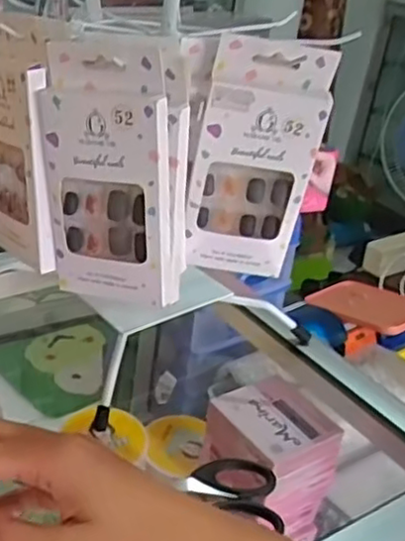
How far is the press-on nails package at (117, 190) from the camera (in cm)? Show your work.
Edge pixels: (99, 41), (116, 299)
Physical size ≈ 14.2 cm
Apparent size = √((116 − 99)² + (299 − 41)²) = 259 px
Focal length ≈ 680 px
Depth = focal length × physical size ÷ apparent size = 680 × 14.2 ÷ 259 = 37.3 cm
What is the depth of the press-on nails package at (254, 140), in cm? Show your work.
Edge pixels: (279, 39), (222, 270)
Physical size ≈ 14.0 cm
Apparent size = √((279 − 222)² + (270 − 39)²) = 238 px
Depth = focal length × physical size ÷ apparent size = 680 × 14.0 ÷ 238 = 40.0 cm
